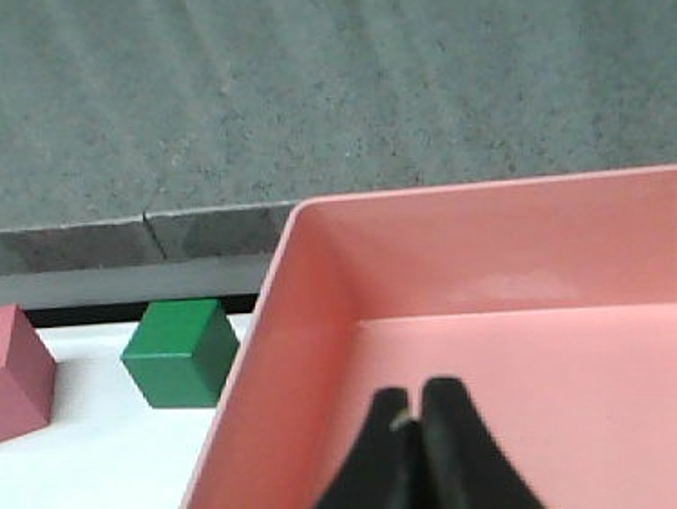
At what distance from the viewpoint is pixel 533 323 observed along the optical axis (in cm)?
55.0

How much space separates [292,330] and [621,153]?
0.217m

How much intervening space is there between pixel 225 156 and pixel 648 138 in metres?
0.279

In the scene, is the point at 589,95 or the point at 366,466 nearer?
the point at 366,466

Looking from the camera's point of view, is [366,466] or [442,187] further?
[442,187]

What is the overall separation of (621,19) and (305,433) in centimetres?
37.3

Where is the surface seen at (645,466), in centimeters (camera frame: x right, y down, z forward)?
(15.8, 10.9, 45.7)

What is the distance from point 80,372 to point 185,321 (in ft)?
0.362

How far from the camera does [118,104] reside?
71.3cm

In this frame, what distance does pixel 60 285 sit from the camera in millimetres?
652

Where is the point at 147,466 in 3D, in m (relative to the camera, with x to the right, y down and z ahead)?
(-0.112, 0.125, 0.552)

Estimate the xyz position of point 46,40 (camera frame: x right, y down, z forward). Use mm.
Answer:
(-271, -200, 851)

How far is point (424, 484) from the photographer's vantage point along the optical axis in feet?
0.294

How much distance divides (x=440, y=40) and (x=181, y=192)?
23.3 centimetres

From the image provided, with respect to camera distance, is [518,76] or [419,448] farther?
[518,76]

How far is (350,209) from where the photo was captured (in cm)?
52.9

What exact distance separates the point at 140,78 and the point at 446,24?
9.98 inches

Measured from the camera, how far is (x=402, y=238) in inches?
21.07

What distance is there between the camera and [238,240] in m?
0.578

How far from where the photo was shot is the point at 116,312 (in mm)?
662

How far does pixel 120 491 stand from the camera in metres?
0.543

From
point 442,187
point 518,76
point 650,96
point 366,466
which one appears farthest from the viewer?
point 518,76

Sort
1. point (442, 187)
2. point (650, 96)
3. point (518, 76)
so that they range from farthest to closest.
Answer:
point (518, 76), point (650, 96), point (442, 187)
